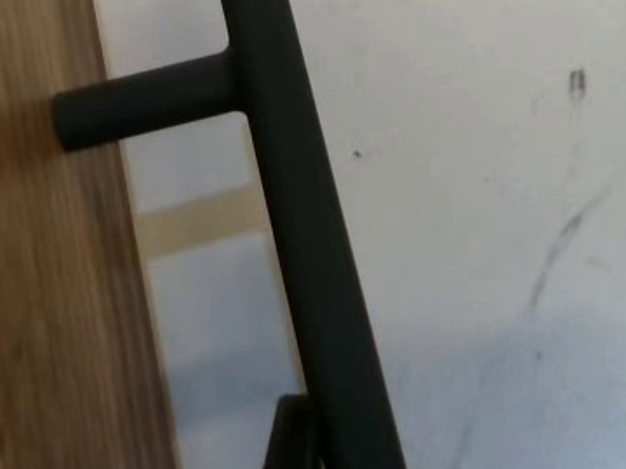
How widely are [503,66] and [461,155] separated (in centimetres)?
2.9

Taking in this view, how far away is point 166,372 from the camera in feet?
0.906

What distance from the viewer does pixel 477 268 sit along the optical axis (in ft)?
0.888

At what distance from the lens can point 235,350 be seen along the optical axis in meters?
0.275

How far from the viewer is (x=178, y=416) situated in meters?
0.271

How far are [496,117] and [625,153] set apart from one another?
0.035m

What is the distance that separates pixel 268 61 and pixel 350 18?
94 mm

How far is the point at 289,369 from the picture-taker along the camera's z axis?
0.271 metres

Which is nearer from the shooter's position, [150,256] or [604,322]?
[604,322]

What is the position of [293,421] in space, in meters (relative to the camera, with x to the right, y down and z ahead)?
(-0.003, 0.030, 0.169)

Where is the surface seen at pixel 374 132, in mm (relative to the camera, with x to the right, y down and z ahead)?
(17, -28, 290)

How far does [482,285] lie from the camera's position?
0.269m

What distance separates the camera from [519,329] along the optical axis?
0.863ft

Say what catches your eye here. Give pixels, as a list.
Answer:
- black handle (305, 219)

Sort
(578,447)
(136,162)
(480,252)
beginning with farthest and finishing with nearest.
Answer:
(136,162), (480,252), (578,447)

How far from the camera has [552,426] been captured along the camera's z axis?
254 mm

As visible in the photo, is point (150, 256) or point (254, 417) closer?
point (254, 417)

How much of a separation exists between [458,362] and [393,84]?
8.2cm
